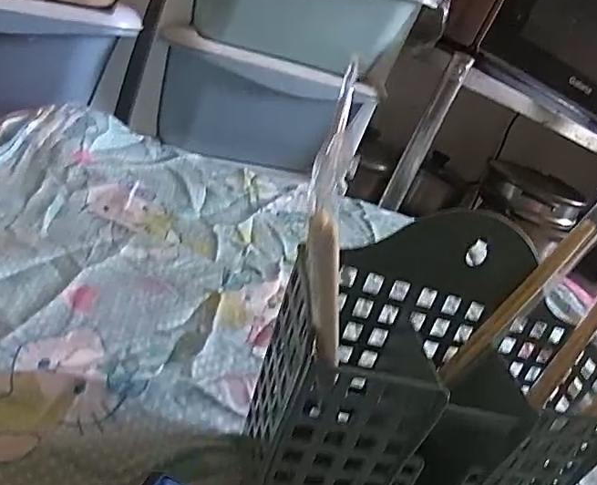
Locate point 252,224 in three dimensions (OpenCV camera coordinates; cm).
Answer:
(-4.3, -1.7, 53.6)

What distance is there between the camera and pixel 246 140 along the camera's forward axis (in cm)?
76.3

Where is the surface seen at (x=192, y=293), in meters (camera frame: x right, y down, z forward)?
(-0.077, 0.035, 0.403)

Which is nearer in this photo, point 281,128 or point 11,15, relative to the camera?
point 11,15

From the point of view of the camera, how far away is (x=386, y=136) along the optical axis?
122.2 centimetres

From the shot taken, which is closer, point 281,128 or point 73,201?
point 73,201

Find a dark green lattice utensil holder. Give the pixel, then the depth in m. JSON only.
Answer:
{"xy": [407, 449], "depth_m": 0.228}

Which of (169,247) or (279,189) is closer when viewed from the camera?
(169,247)

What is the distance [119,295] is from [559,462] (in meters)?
0.29

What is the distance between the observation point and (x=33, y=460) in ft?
0.76

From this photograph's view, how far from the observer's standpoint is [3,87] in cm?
60.0

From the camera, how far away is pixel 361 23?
702 mm

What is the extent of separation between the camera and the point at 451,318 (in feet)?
0.93

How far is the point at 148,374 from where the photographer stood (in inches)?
12.19

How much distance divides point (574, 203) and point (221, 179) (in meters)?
0.73

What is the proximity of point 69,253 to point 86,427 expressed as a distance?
0.17m

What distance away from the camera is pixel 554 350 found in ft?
0.96

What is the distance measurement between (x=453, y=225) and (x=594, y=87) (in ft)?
2.33
